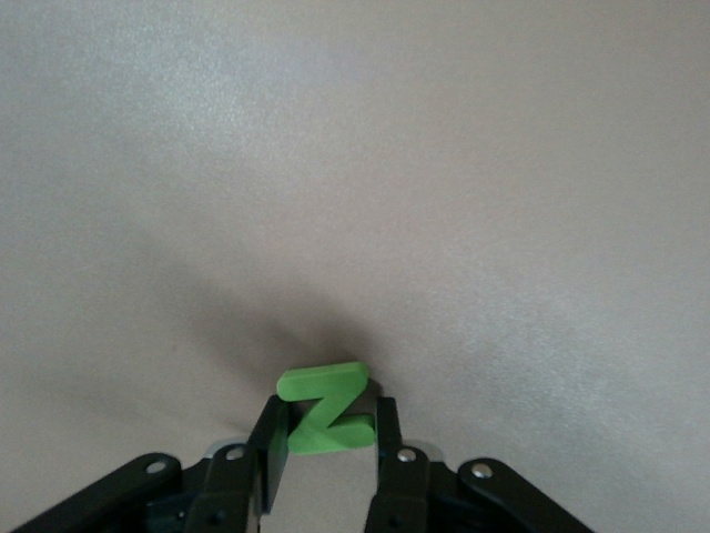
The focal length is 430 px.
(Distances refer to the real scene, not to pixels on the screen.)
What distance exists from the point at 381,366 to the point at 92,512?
95mm

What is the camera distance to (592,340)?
0.163 metres

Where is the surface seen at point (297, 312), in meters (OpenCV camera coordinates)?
(-0.022, 0.015, 0.154)

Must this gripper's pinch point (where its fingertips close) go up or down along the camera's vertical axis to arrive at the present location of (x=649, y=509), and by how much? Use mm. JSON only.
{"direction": "down", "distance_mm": 35}

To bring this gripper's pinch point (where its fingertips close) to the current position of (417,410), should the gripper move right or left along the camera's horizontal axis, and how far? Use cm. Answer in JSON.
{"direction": "right", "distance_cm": 3.3}

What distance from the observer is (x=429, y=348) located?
0.521 feet

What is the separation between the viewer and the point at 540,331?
0.161 m

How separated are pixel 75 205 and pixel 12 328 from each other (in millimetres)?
48

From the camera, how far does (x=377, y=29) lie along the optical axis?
143 mm

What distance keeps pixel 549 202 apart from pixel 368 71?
0.259ft

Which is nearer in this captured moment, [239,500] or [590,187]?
[239,500]

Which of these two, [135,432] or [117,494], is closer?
[117,494]

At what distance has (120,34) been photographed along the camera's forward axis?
0.138 metres

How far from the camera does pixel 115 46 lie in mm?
138

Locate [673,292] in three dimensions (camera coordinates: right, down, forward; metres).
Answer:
(0.121, 0.008, 0.163)

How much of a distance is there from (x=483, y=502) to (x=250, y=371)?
0.293 ft

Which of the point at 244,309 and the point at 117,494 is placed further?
the point at 244,309

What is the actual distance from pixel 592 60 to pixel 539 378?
0.382 feet

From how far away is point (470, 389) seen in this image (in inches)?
6.38

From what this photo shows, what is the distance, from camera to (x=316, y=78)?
14.4 centimetres

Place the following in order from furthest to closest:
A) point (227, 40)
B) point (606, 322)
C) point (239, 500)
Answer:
1. point (606, 322)
2. point (227, 40)
3. point (239, 500)

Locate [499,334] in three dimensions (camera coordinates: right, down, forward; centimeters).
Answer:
(5.3, 2.4, 16.0)

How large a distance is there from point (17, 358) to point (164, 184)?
8.0cm

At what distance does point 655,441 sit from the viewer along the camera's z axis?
6.72 inches

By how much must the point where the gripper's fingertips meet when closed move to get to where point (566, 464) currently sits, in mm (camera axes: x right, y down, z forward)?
(93, 14, 5)

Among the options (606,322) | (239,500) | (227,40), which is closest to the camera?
(239,500)

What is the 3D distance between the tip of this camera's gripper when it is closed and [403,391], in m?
0.032
